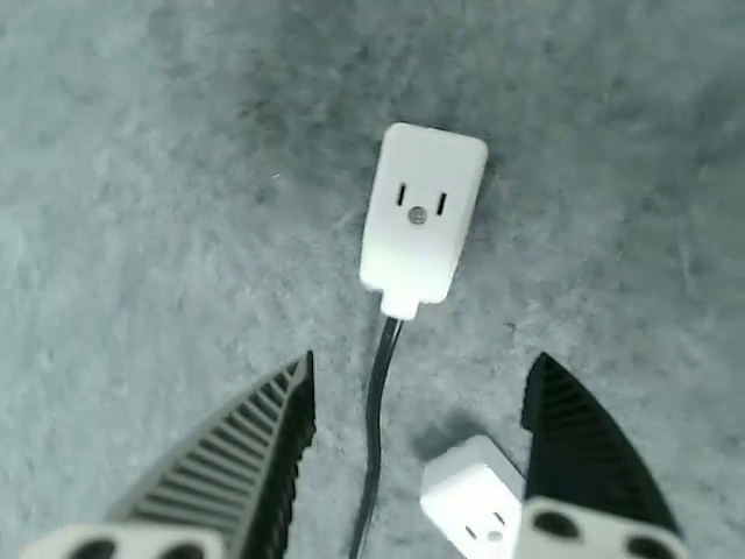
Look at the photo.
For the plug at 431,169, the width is 3.0 centimeters.
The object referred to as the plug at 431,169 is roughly 6.0 centimeters long.
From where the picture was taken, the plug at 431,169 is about 15.2 centimeters away.
